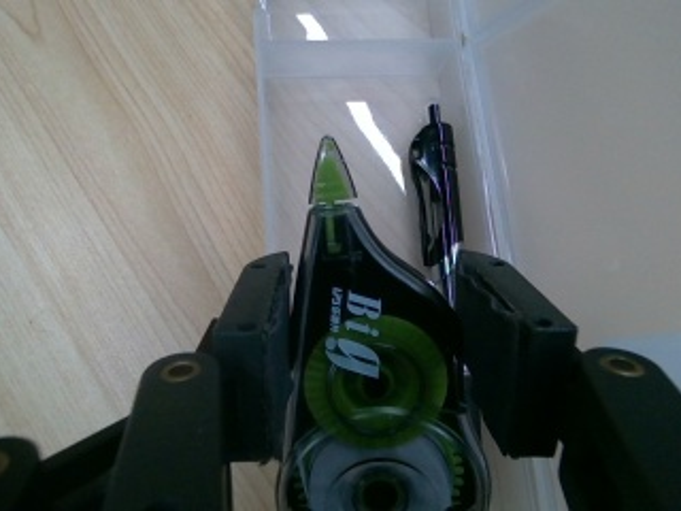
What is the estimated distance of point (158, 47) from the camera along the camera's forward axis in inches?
6.60

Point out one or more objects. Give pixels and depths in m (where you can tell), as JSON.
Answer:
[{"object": "open clear plastic case", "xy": [364, 58]}, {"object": "dark pen", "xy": [437, 196], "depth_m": 0.162}]

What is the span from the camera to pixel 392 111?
0.173m

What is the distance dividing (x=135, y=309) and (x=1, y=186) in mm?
61

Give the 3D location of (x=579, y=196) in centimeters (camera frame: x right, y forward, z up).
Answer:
(9.0, 17.5, 2.2)

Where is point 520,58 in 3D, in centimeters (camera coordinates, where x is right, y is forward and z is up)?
(7.2, 18.4, 7.9)

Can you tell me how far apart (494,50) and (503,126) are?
0.033m

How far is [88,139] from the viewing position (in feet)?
0.517

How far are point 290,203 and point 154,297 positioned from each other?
0.055 metres

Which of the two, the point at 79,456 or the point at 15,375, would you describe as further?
the point at 15,375

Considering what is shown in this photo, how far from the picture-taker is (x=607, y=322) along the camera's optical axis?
0.544ft

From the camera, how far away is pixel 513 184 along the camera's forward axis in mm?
173

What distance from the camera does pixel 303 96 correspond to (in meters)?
0.170

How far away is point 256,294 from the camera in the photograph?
0.263ft

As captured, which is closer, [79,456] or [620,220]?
[79,456]

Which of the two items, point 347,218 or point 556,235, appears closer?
point 347,218

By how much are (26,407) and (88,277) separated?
4.3 centimetres

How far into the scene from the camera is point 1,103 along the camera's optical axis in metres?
0.157
